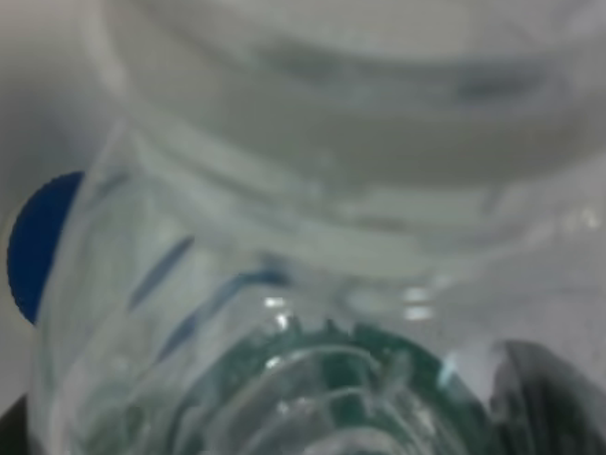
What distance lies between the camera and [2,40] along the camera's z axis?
0.896 feet

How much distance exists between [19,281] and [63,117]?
0.063 meters

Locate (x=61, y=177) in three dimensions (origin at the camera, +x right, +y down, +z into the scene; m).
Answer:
(-0.087, -0.018, 0.299)

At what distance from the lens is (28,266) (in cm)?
28.0

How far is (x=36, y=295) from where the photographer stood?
281 millimetres

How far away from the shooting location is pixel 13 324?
288 mm

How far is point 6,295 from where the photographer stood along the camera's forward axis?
0.285 metres

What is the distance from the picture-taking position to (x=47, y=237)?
28.1 centimetres

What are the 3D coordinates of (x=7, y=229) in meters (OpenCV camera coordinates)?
(-0.101, 0.001, 0.285)

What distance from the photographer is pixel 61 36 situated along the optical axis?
294 mm

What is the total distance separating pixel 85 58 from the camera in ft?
0.990

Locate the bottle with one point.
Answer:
(351,293)
